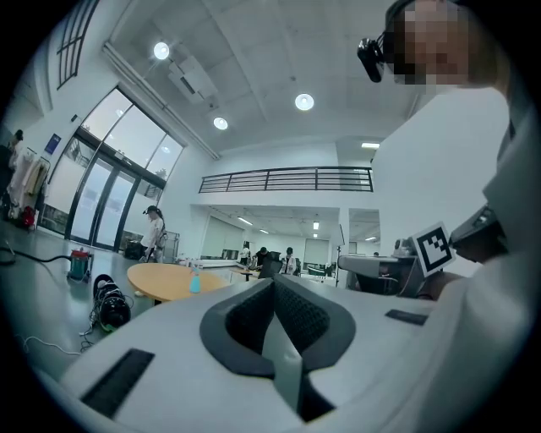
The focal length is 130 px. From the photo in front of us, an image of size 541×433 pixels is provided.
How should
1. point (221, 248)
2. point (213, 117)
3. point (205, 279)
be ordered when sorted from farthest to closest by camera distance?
1. point (221, 248)
2. point (213, 117)
3. point (205, 279)

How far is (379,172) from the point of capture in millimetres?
2305

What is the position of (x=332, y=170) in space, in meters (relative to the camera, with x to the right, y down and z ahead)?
(1.679, -1.203, 3.223)

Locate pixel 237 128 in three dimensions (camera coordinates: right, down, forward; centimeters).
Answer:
(-138.3, -349.5, 458.2)

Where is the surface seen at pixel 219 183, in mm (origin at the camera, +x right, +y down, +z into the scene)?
(-1908, -1129, 4395)

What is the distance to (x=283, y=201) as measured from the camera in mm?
3206

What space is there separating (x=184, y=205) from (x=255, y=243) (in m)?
4.696

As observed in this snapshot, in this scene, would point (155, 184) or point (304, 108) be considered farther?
point (155, 184)

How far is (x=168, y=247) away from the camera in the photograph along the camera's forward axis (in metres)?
3.492

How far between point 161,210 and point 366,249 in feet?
32.574

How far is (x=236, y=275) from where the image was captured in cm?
300.4

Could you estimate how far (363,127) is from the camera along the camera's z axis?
9.898ft

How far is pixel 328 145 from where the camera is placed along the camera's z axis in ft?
11.646

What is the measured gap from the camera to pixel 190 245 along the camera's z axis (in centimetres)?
439.1

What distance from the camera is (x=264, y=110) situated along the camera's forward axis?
3721 mm

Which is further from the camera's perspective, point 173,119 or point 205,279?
point 173,119

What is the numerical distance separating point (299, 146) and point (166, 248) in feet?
18.113

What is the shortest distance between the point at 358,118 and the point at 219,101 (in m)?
4.734

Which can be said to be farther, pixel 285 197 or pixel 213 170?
pixel 213 170

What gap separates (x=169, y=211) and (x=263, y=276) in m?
3.805

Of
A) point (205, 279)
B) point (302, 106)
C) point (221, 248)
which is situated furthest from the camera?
point (221, 248)

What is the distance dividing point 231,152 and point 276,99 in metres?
2.605

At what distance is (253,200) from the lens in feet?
11.501
